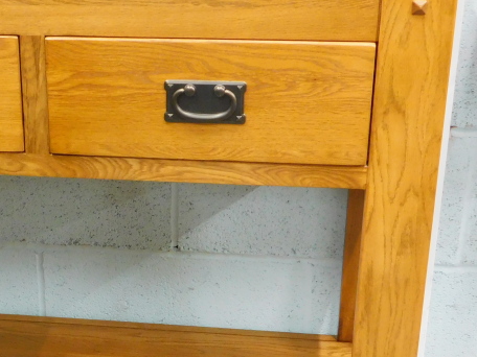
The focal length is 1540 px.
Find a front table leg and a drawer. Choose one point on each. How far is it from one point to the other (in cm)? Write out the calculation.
Front table leg: pixel (396, 242), depth ≈ 217.6 cm
Drawer: pixel (275, 100), depth ≈ 211.1 cm
Difference in the image plane ≈ 26.7 cm
Depth difference = 217.6 − 211.1 = 6.5 cm
Straight-line distance = √(difference in the image plane² + depth difference²) = √(26.7² + 6.5²) = 27.5 cm
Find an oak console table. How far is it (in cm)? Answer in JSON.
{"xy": [73, 105], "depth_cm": 217.6}
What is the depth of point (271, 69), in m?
2.095
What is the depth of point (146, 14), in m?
2.103
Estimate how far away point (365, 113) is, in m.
2.099
